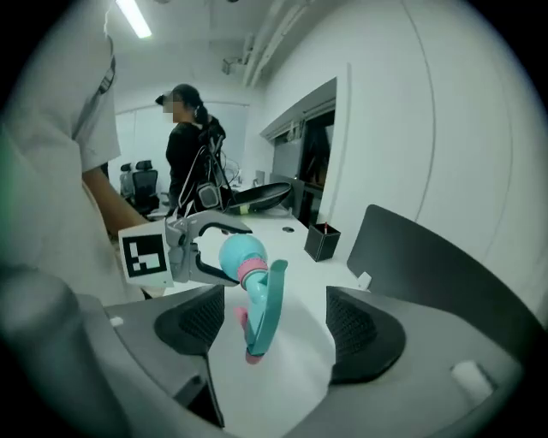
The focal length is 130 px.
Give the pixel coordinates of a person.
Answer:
[188,145]

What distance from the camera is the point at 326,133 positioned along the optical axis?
4.271 ft

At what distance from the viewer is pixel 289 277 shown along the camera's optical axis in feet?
1.255

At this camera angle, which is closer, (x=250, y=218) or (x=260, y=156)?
(x=250, y=218)

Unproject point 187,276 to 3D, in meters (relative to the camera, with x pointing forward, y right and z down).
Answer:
(0.171, -0.138, 0.090)

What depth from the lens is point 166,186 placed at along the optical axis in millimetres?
2086

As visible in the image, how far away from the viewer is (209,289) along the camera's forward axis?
0.239ft

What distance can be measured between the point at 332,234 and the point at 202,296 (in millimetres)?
439

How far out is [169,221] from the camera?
0.160 m

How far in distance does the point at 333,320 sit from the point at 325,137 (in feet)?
5.774

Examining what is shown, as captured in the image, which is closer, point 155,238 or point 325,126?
point 155,238

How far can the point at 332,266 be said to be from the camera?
1.436 ft

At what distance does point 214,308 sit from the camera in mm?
70

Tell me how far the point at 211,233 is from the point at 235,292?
1.126 feet

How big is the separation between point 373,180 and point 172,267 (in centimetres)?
76.1

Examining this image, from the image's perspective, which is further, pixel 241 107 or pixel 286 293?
pixel 241 107

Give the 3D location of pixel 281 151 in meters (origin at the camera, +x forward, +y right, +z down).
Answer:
(2.255, 0.127, -1.283)

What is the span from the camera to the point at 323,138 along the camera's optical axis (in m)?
1.343
